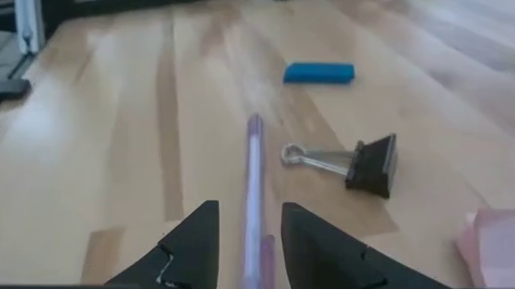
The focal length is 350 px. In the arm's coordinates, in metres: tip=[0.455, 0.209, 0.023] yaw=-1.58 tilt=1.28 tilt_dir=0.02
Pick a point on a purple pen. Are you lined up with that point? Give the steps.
Purple pen: pixel (254, 227)
Going straight down, the gripper lands at: (254, 281)
Gap right in the image ≈ 0.002 m
Gap up in the image ≈ 0.027 m
Image right, in the arm's axes = (cos(yaw), sin(yaw)) = (cos(-1.58), sin(-1.58)) = (-0.009, -1.000)
Image up, in the arm's axes = (-sin(yaw), cos(yaw)) = (1.000, -0.009)
Move = gap right × image right + gap up × image up = 0.002 × (-0.009, -1.000) + 0.027 × (1.000, -0.009) = (0.027, -0.002) m
Goal = tip + move = (0.455, 0.209) + (0.027, -0.002) = (0.482, 0.207) m
Length of the move = √(0.027² + (-0.002)²) = 0.027 m
Lined up (within 0.02 m)? 0.027 ≥ 0.02, so no
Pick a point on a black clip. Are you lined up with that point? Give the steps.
Black clip: pixel (355, 163)
Going straight down, the gripper lands at: (254, 281)
Gap right in the image ≈ 0.054 m
Gap up in the image ≈ 0.062 m
Image right, in the arm's axes = (cos(yaw), sin(yaw)) = (cos(-1.58), sin(-1.58)) = (-0.009, -1.000)
Image up, in the arm's axes = (-sin(yaw), cos(yaw)) = (1.000, -0.009)
Move = gap right × image right + gap up × image up = 0.054 × (-0.009, -1.000) + 0.062 × (1.000, -0.009) = (0.062, -0.055) m
Goal = tip + move = (0.455, 0.209) + (0.062, -0.055) = (0.517, 0.154) m
Length of the move = √(0.062² + (-0.055)²) = 0.083 m
Lined up (within 0.02 m)? 0.083 ≥ 0.02, so no
